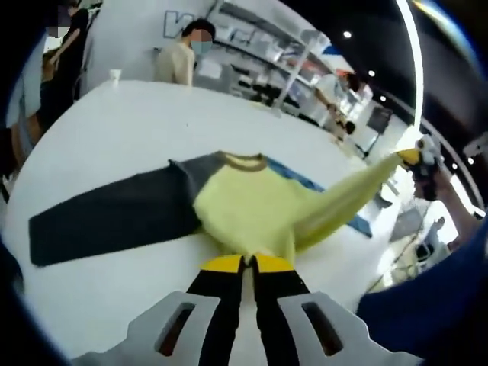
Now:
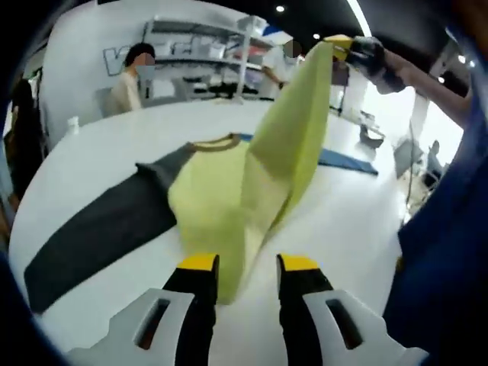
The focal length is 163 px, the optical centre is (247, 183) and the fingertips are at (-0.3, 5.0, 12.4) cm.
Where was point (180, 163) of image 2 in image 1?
[208, 173]
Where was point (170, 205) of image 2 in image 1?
[192, 214]
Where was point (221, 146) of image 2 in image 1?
[248, 167]
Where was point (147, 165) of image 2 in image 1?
[178, 164]
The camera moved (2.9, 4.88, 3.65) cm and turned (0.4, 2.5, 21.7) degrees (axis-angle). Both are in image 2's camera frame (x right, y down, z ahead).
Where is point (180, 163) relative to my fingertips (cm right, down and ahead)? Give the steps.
Match in image 1: (208, 173)
Lens distortion: small
Without the rotation = (208, 173) rotated by (-0.4, -2.5, -21.7) degrees = (200, 191)
Parallax in y = 191 - 163 = 28 px
Pixels from centre = 191 - 183 = 8 px
Depth = (focal length · move down - pixels from centre · move ahead) / parallax = (163 · 4.88 - 8 · 3.65) / 28 = (795.44 - 29.2) / 28 = 766.24 / 28 = 27.4 cm
Right of the camera ≈ -12.2 cm
Down from the camera ≈ -3.6 cm
From the fingertips = (right, down, depth) - fingertips = (-12.2, -3.6, 27.4) - (-0.3, 5.0, 12.4) = (-11.9, -8.6, 15.0) cm
Between the fingers? no
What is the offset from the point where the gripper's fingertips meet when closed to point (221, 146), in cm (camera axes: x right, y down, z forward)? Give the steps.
Match in image 1: (248, 167)
Lens distortion: small
Without the rotation = (248, 167) rotated by (-0.4, -2.5, -21.7) degrees = (235, 170)
Parallax in y = 170 - 146 = 24 px
Pixels from centre = 170 - 183 = -13 px
Depth = (focal length · move down - pixels from centre · move ahead) / parallax = (163 · 4.88 - (-13) · 3.65) / 24 = (795.44 - (-47.45)) / 24 = 842.89 / 24 = 35.1 cm
Right of the camera ≈ -5.8 cm
Down from the camera ≈ -8.1 cm
From the fingertips = (right, down, depth) - fingertips = (-5.8, -8.1, 35.1) - (-0.3, 5.0, 12.4) = (-5.5, -13.1, 22.7) cm
Between the fingers? no
